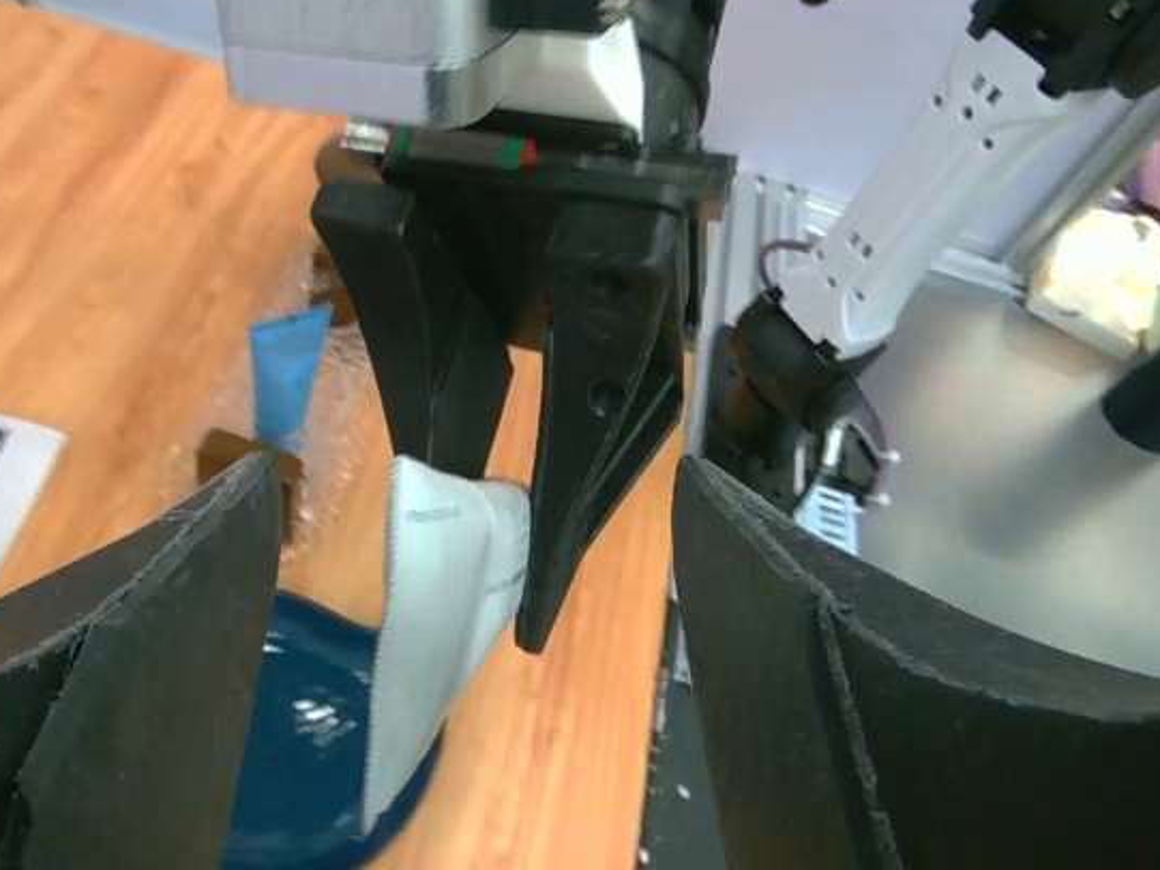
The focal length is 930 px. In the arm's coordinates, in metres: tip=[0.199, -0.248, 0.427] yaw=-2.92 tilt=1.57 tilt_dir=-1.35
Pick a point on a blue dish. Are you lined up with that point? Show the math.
Blue dish: pixel (294, 826)
Going straight down, the gripper lands: below the picture
Gap right in the picture ~ -0.041 m
Gap up in the picture ~ 0.034 m
Picture right, in the arm's axes = (cos(yaw), sin(yaw)) = (cos(-2.92), sin(-2.92)) = (-0.976, -0.220)
Picture up, in the arm's axes = (-sin(yaw), cos(yaw)) = (0.220, -0.976)
Move = gap right * picture right + gap up * picture up = -0.041 * (-0.976, -0.220) + 0.034 * (0.220, -0.976) = (0.047, -0.024) m
New position = tip + move = (0.199, -0.248) + (0.047, -0.024) = (0.246, -0.272) m
Length of the move = sqrt(0.047**2 + (-0.024)**2) = 0.053 m
Lined up (within 0.02 m)? 0.053 >= 0.02, so no
